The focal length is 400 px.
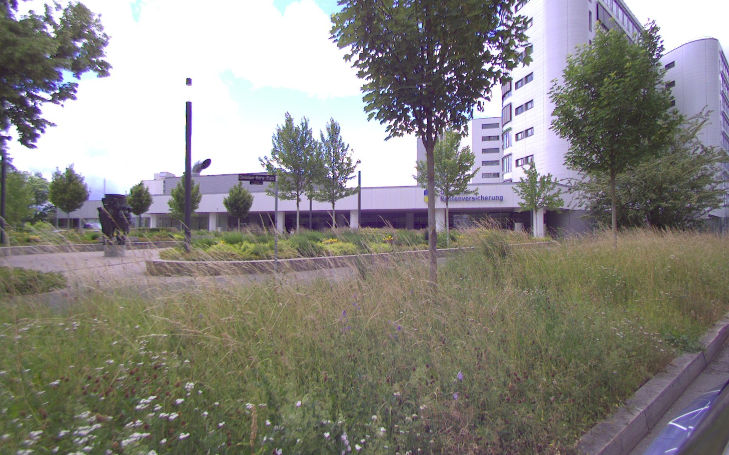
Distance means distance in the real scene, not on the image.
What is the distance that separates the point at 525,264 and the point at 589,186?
14781mm

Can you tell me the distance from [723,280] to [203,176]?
210 ft

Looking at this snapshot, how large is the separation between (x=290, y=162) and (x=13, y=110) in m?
10.8

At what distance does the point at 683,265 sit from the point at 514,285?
407 cm

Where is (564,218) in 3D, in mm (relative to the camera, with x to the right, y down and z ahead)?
(22139, -950, 45266)

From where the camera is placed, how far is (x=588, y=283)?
694 centimetres

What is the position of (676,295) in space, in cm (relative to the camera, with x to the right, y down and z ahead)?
(483, 101, 635)

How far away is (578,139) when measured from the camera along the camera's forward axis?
489 inches

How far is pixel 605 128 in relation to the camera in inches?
492

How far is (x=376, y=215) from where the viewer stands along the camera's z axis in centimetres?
5824

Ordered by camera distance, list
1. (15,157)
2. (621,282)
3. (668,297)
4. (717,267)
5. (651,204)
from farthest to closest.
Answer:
(15,157), (651,204), (717,267), (621,282), (668,297)

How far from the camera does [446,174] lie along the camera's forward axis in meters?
21.2

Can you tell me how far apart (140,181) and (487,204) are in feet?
110

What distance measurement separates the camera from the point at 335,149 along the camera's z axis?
886 inches

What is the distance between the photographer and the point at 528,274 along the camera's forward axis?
24.0 ft

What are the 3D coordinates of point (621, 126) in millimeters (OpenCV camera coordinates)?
(6760, -2556, 10725)

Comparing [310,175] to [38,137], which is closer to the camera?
[38,137]

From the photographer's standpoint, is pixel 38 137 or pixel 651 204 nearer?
pixel 38 137

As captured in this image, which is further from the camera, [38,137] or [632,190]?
[632,190]

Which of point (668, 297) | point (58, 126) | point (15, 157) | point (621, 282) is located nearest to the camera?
point (668, 297)

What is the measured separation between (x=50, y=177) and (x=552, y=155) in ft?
157

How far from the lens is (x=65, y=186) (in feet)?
99.2

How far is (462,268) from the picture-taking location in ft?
28.3
